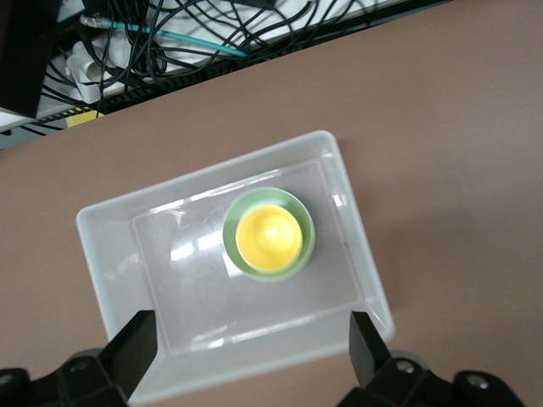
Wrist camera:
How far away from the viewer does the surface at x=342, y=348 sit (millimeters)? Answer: About 361 millimeters.
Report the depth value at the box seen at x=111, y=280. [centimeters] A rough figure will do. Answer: About 43 centimeters.
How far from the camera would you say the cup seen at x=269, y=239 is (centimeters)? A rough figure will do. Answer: About 40 centimeters.
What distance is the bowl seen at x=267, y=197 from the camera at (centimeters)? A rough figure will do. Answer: About 44 centimeters.
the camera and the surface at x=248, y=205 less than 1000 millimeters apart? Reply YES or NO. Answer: YES.
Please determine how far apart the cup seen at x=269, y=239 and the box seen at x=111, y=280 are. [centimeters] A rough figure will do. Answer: About 22 centimeters.
